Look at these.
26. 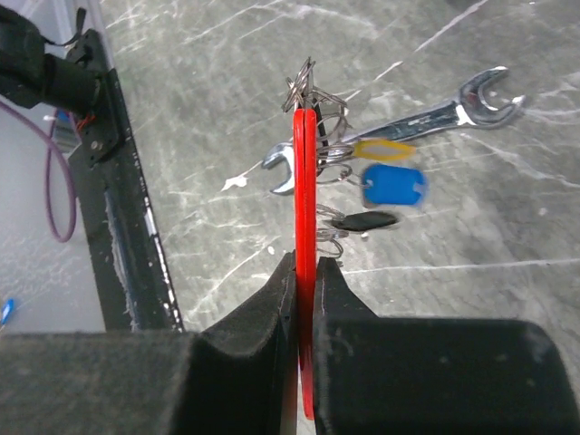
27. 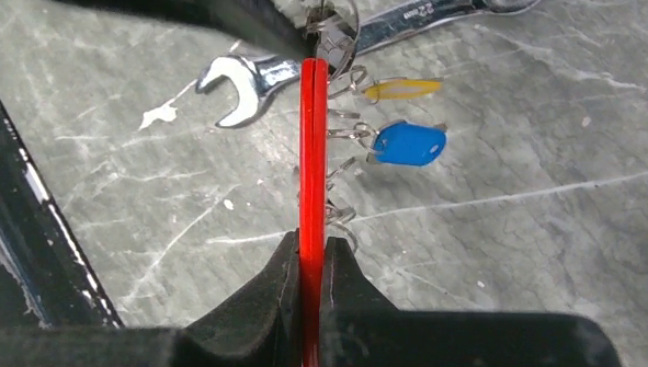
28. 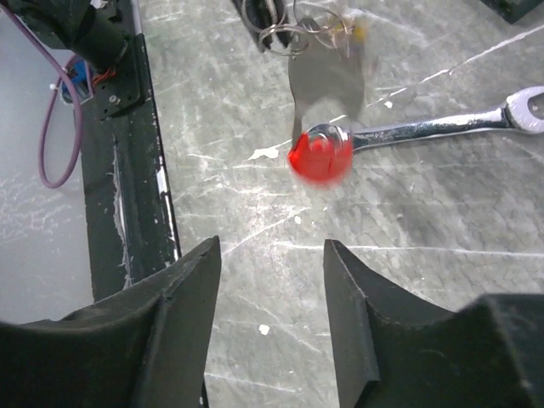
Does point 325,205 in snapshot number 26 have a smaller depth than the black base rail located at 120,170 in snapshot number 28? Yep.
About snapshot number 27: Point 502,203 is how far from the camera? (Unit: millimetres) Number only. 269
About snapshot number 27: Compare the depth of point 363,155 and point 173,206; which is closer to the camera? point 363,155
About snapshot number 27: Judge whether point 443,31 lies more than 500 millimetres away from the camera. Nope.
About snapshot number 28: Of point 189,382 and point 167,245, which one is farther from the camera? point 167,245
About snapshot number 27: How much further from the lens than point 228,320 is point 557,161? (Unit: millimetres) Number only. 176
